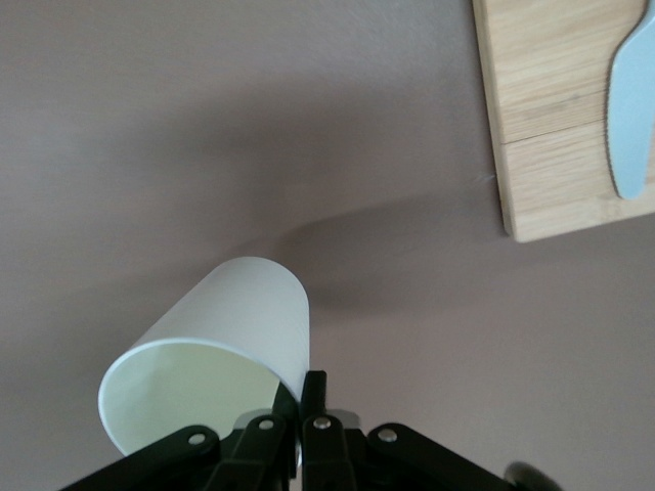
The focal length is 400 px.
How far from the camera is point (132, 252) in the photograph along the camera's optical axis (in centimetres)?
23.2

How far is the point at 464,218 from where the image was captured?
21.7 centimetres

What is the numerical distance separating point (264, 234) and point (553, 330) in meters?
0.186

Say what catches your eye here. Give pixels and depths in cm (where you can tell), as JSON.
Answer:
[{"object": "held cup", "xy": [210, 353]}, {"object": "board", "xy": [558, 114], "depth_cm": 18.2}]

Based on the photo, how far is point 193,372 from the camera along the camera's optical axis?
7.05 inches

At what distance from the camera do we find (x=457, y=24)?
18.0cm

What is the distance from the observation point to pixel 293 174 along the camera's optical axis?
21.0 cm

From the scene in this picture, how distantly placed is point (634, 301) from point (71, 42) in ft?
1.099

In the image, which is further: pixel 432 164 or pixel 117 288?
pixel 117 288

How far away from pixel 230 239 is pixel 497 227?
15.0 centimetres

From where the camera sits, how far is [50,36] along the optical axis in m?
0.188

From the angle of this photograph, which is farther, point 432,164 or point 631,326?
point 631,326

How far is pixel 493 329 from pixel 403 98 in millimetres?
149

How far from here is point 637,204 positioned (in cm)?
19.8

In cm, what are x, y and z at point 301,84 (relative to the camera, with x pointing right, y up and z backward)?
(-1.4, 7.9, -19.3)

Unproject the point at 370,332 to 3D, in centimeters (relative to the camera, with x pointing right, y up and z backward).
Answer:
(2.6, -5.4, -24.8)

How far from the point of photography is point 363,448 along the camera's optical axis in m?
0.112
